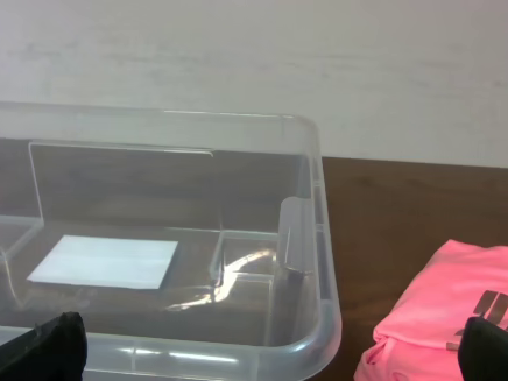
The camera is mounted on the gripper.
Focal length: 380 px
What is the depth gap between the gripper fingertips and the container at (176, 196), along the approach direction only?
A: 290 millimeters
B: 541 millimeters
A
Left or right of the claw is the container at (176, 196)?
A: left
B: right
A
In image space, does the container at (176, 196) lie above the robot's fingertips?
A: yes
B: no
A
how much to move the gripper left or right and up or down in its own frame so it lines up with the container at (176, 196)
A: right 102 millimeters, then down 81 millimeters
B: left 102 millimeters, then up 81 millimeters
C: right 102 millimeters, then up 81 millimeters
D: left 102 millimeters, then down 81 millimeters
D
